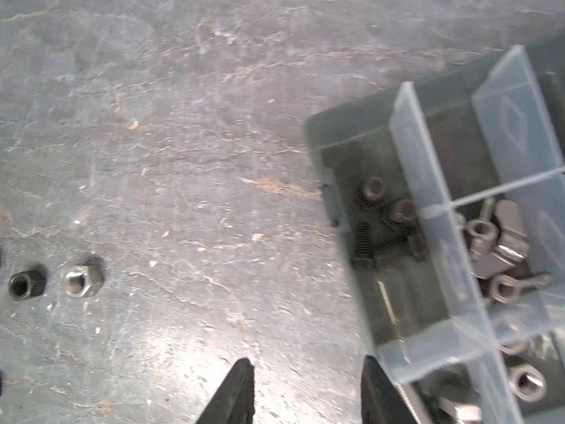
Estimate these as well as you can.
Input: In the direction the fingers point, how far is the dark nut at pixel column 27, row 283 ahead of the jaws? (Unit: millimeters) Tell me briefly.
Output: Around 128 mm forward.
Input: Forward distance along the gripper's pointing direction, fingertips to the silver nut at pixel column 83, row 281? (Unit: millimeters) Tell me briefly.
Output: Something like 127 mm.
Input: Tell me the sideways offset of the dark nut at pixel column 27, row 283 relative to the end effector. (Unit: millimeters) Answer in a sentence.
Output: That's 232 mm to the left.
Input: What's the sideways correction so the jaws line up with the silver nut at pixel column 83, row 281? (Unit: millimeters) Reply in plain English.
Output: 184 mm to the left to line up with the silver nut at pixel column 83, row 281.
